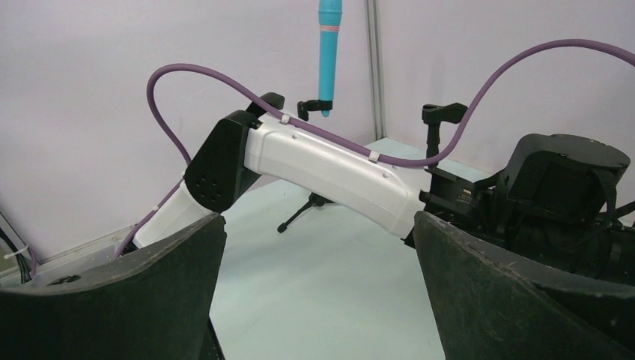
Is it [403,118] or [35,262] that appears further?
[403,118]

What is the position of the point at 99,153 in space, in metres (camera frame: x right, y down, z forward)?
(-0.503, -0.064, 0.727)

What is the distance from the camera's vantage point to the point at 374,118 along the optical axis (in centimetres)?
110.8

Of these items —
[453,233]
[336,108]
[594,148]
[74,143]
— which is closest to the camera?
[453,233]

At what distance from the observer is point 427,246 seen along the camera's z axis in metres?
0.131

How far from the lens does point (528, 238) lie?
270 millimetres

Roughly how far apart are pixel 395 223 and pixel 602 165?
156mm

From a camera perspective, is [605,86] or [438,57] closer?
[605,86]

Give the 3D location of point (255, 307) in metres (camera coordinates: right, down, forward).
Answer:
(-0.107, 0.210, 0.534)

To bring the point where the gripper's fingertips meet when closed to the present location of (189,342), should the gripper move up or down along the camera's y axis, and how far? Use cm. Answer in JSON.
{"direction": "down", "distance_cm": 3.7}

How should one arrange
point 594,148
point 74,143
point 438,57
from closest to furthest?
point 594,148 < point 74,143 < point 438,57

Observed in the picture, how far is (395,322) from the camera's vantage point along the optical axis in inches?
18.55

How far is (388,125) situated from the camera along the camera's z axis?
1.093m

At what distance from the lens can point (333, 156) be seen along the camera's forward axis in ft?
0.966

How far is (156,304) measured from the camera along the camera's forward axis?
8.6 centimetres

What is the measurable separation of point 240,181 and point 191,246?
9.18 inches

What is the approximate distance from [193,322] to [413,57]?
36.66 inches

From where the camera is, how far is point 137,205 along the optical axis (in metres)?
0.830

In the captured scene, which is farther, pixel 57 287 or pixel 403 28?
pixel 403 28

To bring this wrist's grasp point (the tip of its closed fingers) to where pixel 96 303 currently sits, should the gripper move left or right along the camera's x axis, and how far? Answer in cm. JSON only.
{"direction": "left", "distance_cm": 4.4}

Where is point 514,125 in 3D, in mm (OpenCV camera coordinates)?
(439, -126, 723)

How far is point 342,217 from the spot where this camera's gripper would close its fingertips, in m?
0.575

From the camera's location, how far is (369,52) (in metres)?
1.002

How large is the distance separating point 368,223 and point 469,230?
416 mm

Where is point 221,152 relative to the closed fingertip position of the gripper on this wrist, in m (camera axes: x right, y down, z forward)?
(-0.095, -0.045, 0.161)

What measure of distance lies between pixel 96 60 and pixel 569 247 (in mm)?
840
